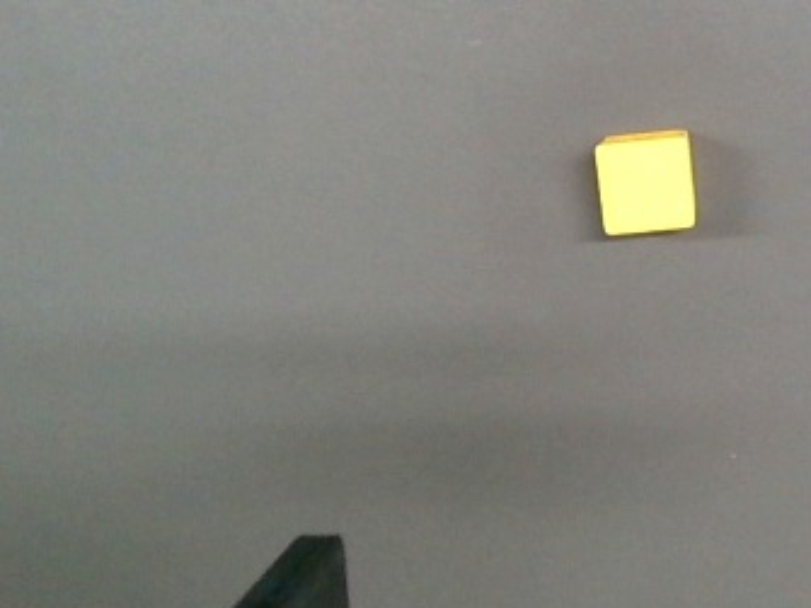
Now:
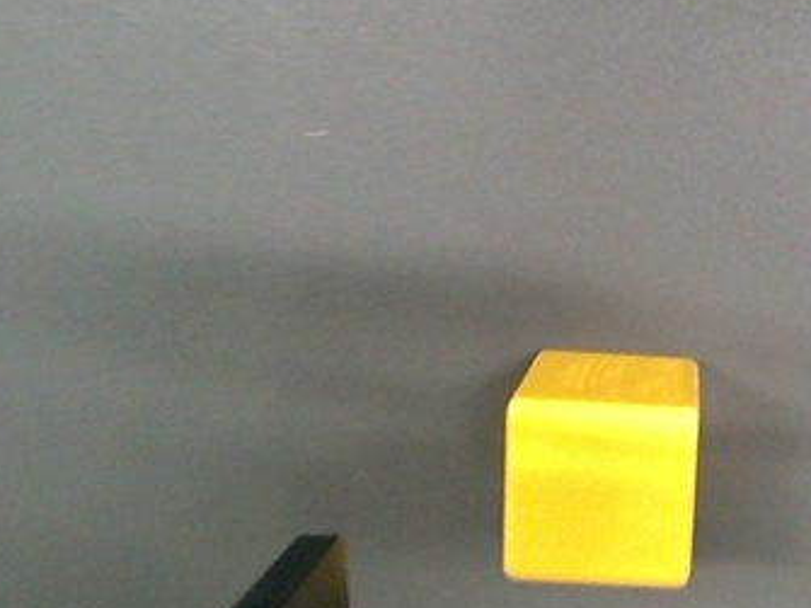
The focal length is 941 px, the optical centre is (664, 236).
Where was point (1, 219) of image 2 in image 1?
[320, 112]
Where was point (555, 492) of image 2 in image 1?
[619, 185]
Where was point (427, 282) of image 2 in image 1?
[539, 110]
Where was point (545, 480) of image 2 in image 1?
[614, 180]
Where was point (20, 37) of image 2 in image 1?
[318, 17]
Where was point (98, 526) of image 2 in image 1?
[389, 266]
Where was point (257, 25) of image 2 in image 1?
out of view
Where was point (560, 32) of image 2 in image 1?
out of view
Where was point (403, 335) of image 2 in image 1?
[531, 140]
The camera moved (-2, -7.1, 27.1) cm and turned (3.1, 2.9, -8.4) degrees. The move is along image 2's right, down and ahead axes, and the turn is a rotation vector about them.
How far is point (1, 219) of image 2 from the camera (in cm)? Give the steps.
Match in image 1: (320, 112)
Lens distortion: too large to triangulate
Estimated depth ≈ 28.6 cm
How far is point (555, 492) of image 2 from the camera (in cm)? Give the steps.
Match in image 1: (619, 185)
Lens distortion: small
Corrected for the turn = (619, 185) rotated by (-3.1, -2.9, 8.4) degrees = (576, 226)
Shift in y = 226 - 492 = -266 px
Pixels from centre = 226 - 236 = -10 px
Depth = (focal length · move down - pixels from centre · move ahead) / shift = (941 · (-7.1) - (-10) · 27.1) / (-266) = (-6681.1 - (-271)) / (-266) = -6410.1 / (-266) = 24.1 cm
